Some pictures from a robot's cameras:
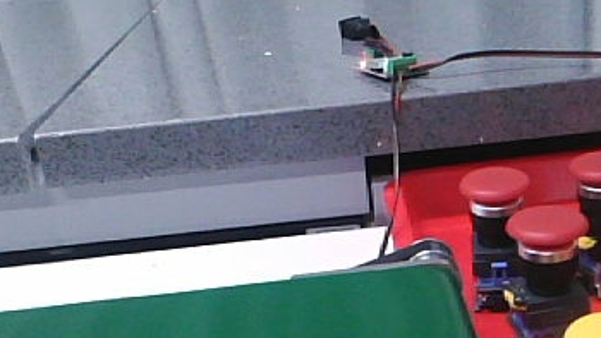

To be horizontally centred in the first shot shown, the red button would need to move left.
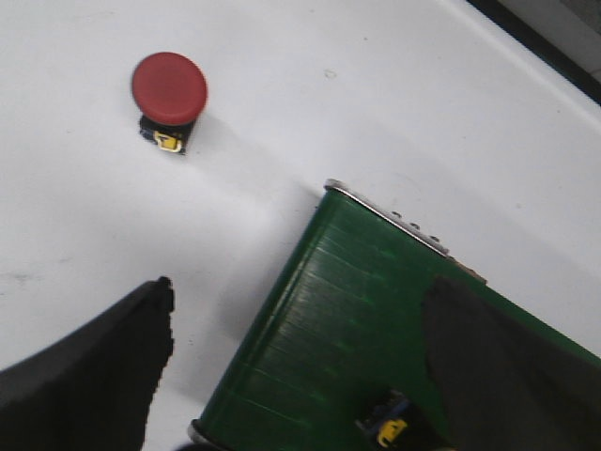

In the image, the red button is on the left.
